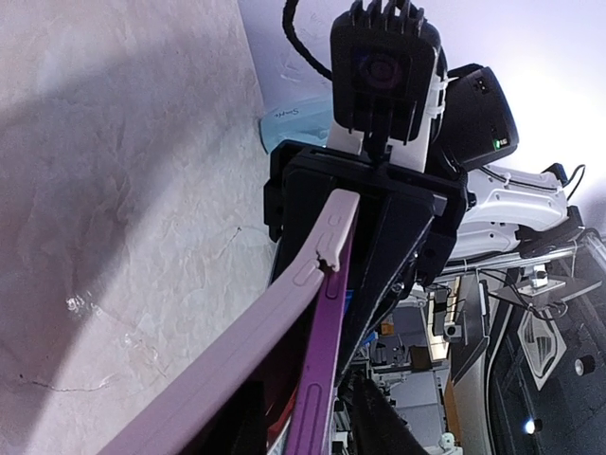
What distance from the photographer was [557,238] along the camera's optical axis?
1.171ft

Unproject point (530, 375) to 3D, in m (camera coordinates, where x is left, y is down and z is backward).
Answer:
(-2.841, 1.850, -3.240)

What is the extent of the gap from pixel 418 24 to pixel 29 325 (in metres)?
0.177

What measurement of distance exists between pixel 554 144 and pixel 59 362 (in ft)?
2.635

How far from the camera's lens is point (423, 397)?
3307 mm

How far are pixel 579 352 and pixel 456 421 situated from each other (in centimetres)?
236.9

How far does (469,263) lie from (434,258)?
26.22 inches

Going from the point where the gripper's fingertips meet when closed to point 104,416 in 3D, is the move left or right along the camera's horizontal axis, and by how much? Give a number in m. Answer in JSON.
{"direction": "left", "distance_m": 0.100}

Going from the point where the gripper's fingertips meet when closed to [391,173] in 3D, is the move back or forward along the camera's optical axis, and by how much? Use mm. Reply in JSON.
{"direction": "forward", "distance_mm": 60}

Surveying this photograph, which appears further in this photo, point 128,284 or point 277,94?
point 277,94

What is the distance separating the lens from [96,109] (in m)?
0.151

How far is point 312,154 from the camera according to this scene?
159mm

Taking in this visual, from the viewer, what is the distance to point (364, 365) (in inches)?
136.97

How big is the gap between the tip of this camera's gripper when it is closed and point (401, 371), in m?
3.808

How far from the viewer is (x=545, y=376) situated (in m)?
2.811

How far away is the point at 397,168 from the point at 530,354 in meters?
4.398

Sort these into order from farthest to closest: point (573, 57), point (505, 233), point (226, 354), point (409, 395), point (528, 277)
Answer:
point (409, 395)
point (528, 277)
point (573, 57)
point (505, 233)
point (226, 354)

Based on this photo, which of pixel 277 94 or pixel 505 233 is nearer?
pixel 505 233

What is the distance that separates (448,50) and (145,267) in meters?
0.564

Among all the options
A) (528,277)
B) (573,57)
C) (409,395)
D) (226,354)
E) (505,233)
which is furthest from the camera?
(409,395)

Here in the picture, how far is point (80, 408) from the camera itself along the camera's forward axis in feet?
0.372

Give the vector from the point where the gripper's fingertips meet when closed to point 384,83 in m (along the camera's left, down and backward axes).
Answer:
(-0.026, -0.099, -0.009)

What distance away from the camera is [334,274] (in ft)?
0.314

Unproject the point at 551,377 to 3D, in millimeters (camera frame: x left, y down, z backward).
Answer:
(-2804, 1693, -2796)

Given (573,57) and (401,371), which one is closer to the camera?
(573,57)

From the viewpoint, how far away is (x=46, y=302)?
0.110 meters

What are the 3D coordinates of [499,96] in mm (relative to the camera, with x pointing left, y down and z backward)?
(-122, -82, -173)
